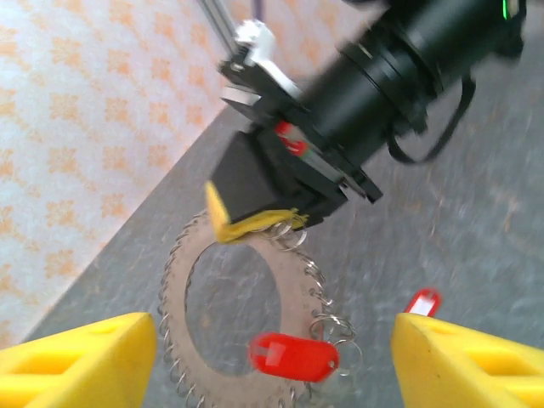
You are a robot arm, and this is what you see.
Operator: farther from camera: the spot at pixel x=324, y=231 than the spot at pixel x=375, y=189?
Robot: Yes
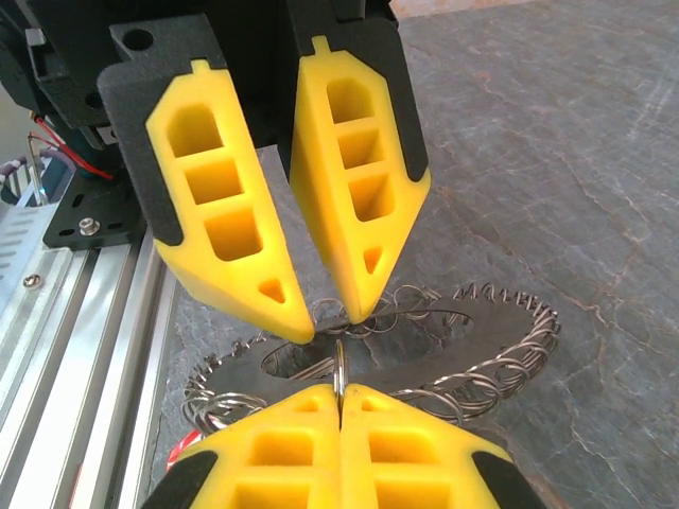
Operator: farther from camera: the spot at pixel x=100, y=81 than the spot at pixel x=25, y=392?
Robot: No
